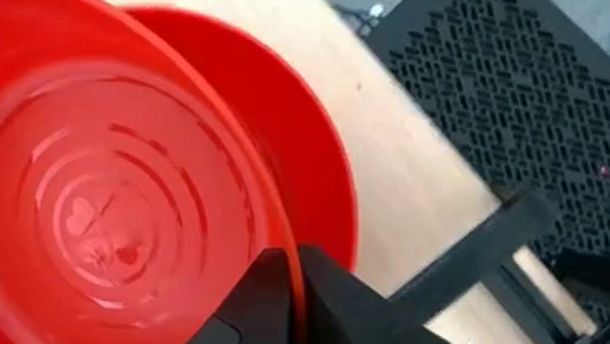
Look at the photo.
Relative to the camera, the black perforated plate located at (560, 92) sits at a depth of 0.615 m.
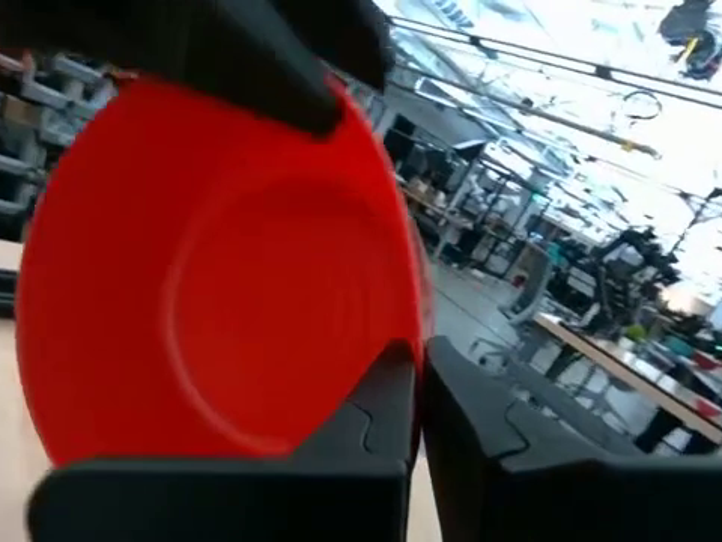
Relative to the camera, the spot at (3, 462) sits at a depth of 0.350 m.
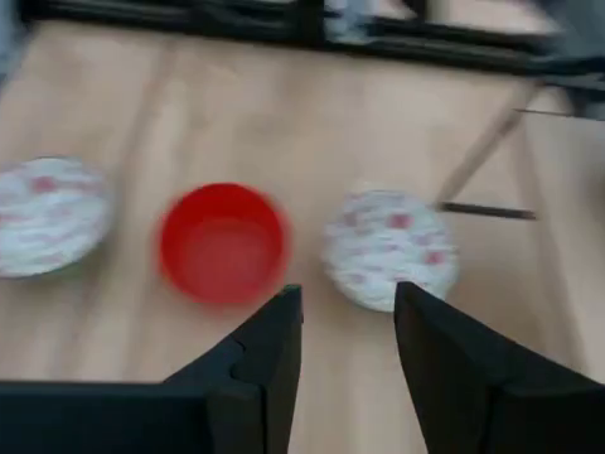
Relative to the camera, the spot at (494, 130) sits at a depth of 0.511 m.
